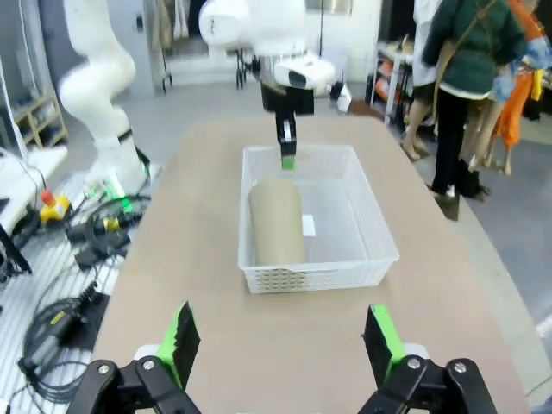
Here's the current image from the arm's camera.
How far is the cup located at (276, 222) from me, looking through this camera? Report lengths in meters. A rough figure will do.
0.44 m.

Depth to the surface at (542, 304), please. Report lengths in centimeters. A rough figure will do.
130 cm.

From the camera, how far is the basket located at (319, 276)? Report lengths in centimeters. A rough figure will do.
41 cm.

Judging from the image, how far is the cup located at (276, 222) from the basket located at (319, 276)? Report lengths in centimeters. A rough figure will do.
10 cm.

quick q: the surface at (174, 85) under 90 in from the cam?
No.

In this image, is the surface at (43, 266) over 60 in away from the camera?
No.

